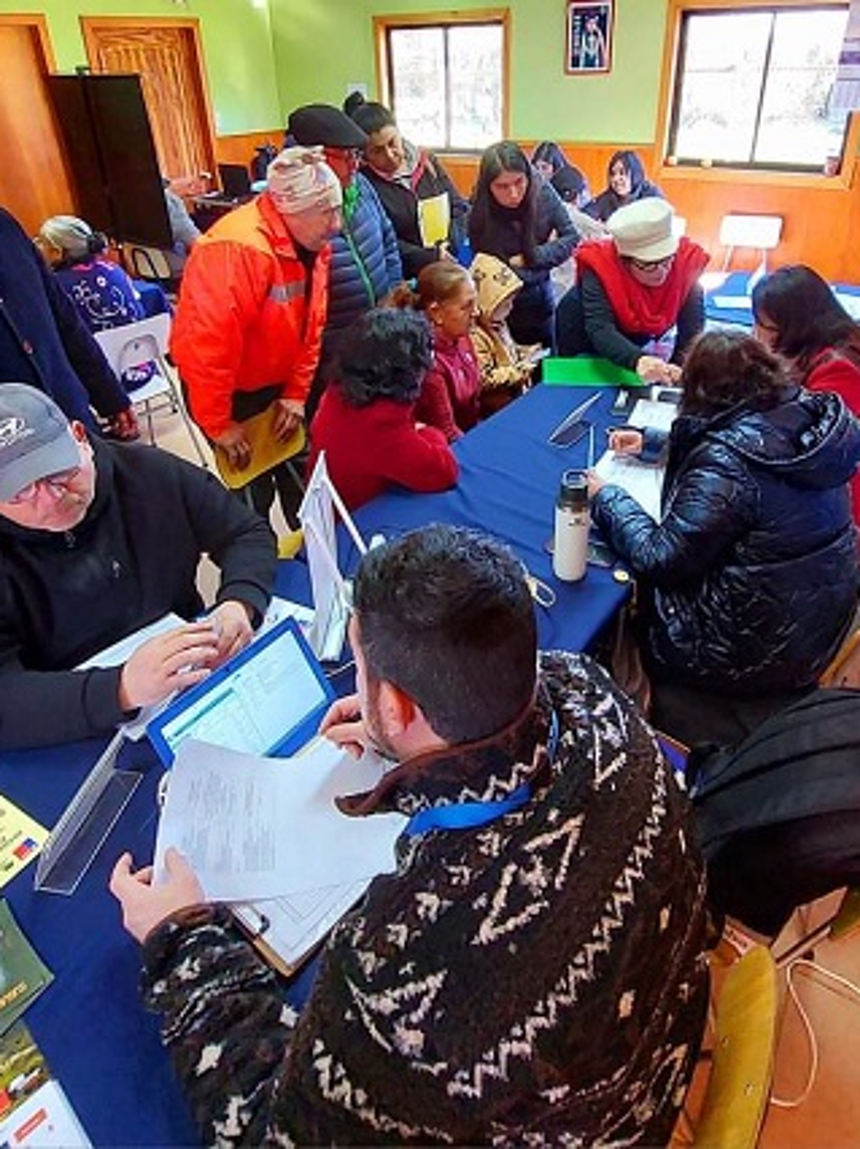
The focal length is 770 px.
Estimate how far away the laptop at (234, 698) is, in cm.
118.4
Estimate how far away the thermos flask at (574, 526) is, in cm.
161.8
